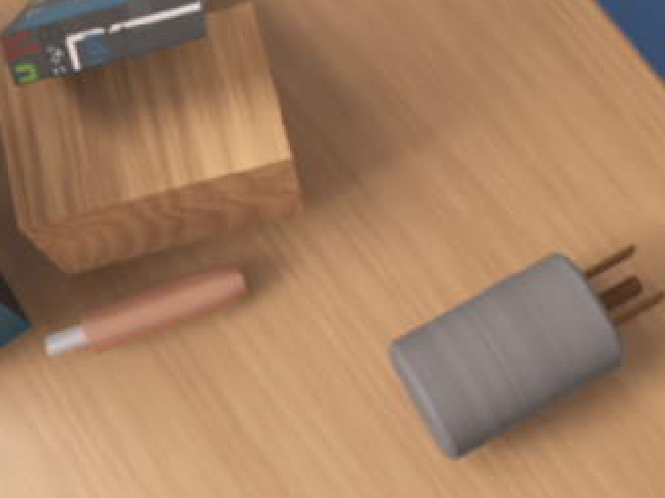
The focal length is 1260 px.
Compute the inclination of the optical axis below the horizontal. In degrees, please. 75°
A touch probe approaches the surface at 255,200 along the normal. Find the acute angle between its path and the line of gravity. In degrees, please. 90°
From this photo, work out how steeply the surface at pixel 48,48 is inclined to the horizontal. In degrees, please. 34°
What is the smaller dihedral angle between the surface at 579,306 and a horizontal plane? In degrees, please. 0°
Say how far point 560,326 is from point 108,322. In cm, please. 10.9 cm
